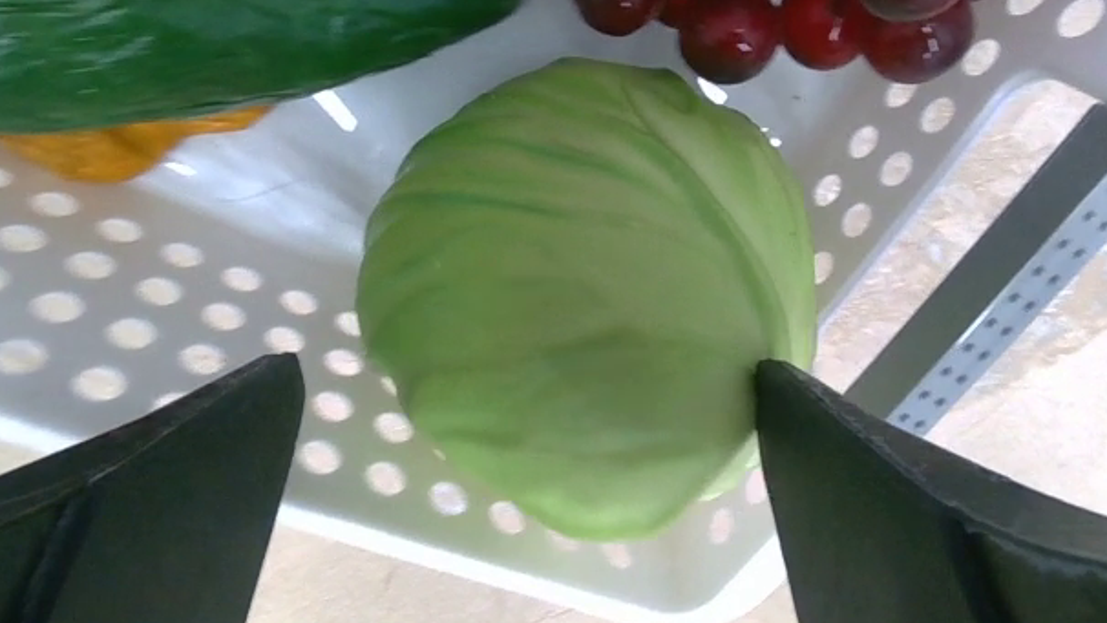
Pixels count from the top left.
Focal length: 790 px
Give me the width of the green cabbage @ (585, 287), please. Report lengths in centimetres. Leave out the unit.
7.2
So how far away from us is the green cabbage @ (585, 287) in this picture in centimetres? Leave out the unit.
12.9
